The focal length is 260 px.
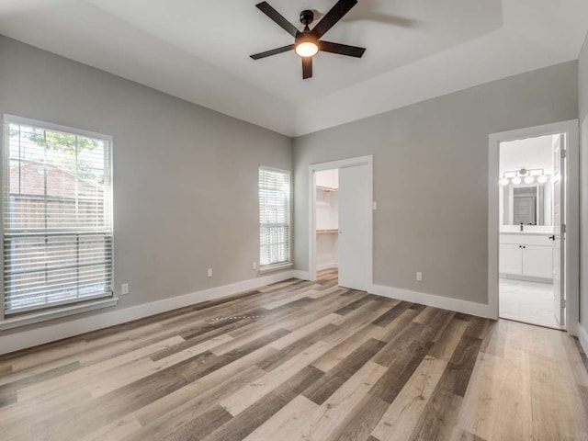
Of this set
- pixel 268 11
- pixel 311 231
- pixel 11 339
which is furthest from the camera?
pixel 311 231

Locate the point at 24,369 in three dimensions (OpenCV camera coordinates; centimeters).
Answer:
(-218, 121, 209)

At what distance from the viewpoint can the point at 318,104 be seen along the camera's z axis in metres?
4.25

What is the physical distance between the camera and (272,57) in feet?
9.95

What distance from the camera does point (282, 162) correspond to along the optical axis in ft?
16.5

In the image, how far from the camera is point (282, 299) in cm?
387

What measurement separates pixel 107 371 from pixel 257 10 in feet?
10.9

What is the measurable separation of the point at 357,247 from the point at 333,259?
2241mm

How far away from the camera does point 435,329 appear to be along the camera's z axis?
9.24 feet

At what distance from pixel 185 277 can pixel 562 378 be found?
12.9 ft

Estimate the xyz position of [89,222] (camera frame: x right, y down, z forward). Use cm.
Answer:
(-222, 2, 281)

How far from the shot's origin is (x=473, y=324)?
2.93m

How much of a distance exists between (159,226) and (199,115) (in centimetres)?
170

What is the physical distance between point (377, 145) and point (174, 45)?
2.99 meters

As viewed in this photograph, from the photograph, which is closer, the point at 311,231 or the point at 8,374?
the point at 8,374

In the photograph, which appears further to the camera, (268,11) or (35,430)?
(268,11)

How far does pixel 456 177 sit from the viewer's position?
3.37 meters

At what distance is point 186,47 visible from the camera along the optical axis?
281cm

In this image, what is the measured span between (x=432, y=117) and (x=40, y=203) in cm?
465

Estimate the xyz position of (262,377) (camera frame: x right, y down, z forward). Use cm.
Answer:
(-24, 120, 198)

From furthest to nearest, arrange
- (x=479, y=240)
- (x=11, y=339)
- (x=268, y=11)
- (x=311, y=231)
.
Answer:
(x=311, y=231)
(x=479, y=240)
(x=11, y=339)
(x=268, y=11)

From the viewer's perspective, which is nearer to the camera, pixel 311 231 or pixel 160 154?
pixel 160 154

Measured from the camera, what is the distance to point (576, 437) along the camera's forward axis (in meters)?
1.43
